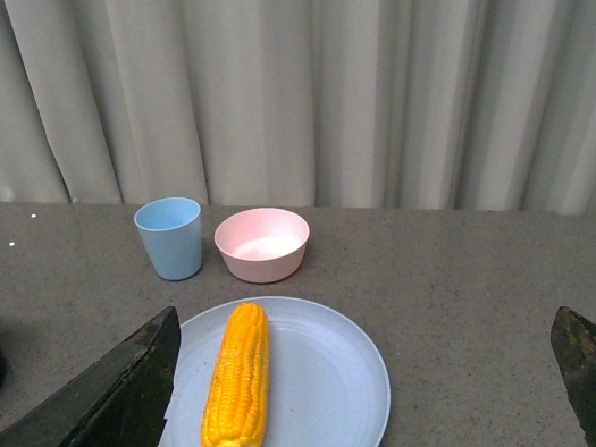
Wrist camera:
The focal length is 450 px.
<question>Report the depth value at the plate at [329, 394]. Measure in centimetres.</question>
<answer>40.5</answer>
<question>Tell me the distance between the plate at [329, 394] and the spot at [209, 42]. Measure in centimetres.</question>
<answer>46.5</answer>
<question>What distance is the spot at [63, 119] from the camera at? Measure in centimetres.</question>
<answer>65.4</answer>
